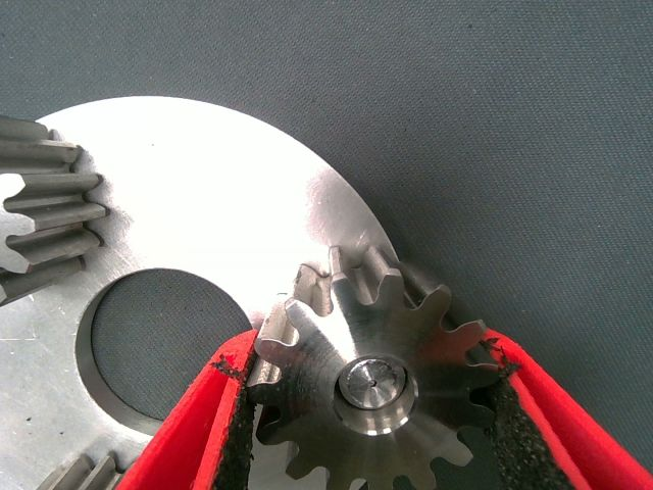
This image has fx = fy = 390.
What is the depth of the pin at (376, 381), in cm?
7.5
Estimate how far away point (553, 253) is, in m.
0.117
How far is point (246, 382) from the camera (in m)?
0.076
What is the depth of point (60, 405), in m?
0.110
